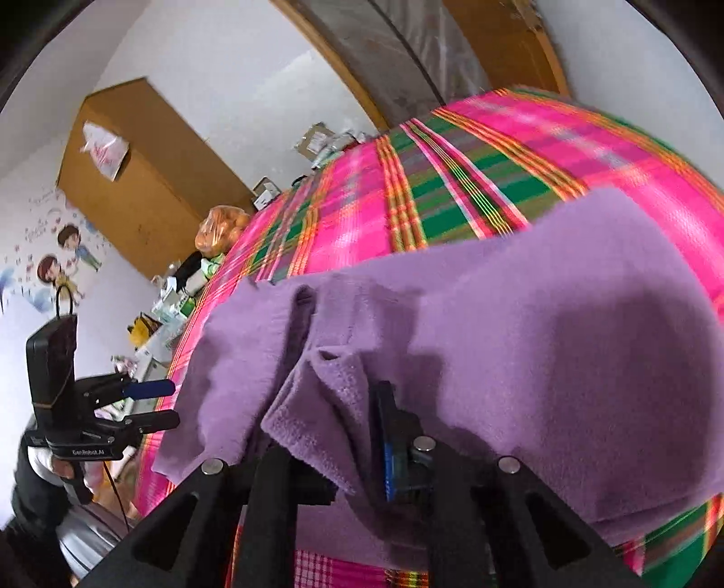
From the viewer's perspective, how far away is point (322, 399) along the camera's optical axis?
98 mm

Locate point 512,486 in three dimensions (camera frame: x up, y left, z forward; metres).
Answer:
(-0.044, -0.040, 0.055)

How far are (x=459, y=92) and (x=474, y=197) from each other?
1779 mm

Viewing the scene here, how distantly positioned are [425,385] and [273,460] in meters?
0.077

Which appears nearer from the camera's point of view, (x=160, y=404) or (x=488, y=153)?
(x=488, y=153)

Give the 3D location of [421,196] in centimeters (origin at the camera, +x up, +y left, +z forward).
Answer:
(11.4, -5.7, 23.8)

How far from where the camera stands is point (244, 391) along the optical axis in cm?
17.3

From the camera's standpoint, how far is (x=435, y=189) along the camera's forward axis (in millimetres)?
232

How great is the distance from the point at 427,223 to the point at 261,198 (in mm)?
1681

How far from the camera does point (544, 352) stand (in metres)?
0.093

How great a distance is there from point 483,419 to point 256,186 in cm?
193.5

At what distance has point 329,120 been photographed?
128.7cm

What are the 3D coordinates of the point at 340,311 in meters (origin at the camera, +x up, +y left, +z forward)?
(0.004, 0.012, 0.166)

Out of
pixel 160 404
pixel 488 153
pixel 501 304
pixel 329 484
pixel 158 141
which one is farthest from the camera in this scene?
pixel 158 141

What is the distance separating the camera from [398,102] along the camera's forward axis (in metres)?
1.350

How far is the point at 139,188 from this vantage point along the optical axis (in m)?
1.027

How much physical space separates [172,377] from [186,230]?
4.202 feet

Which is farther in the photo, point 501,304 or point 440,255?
point 440,255

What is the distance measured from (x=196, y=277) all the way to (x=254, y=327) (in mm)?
1098

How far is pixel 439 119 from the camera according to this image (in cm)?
38.6

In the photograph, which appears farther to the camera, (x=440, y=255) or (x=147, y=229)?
(x=147, y=229)

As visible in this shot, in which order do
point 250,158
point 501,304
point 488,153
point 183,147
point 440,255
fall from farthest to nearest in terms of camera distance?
1. point 250,158
2. point 183,147
3. point 488,153
4. point 440,255
5. point 501,304

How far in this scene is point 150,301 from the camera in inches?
61.90
